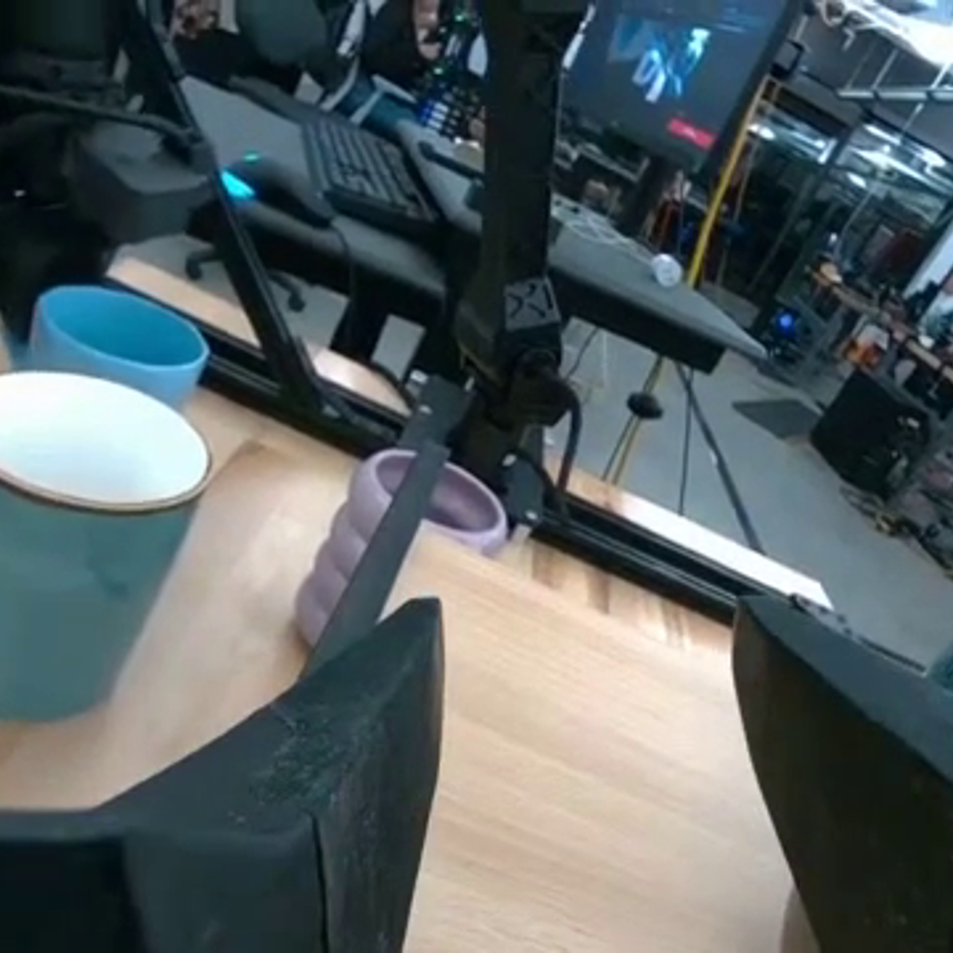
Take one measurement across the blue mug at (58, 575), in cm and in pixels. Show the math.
Physical size ≈ 14.2 cm
Opposite edges: (36, 722), (89, 376)
Size in pixels = √((89 - 36)² + (722 - 376)²) = 350 px
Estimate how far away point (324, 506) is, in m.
0.58
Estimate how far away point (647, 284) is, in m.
1.10
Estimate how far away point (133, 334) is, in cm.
48.7
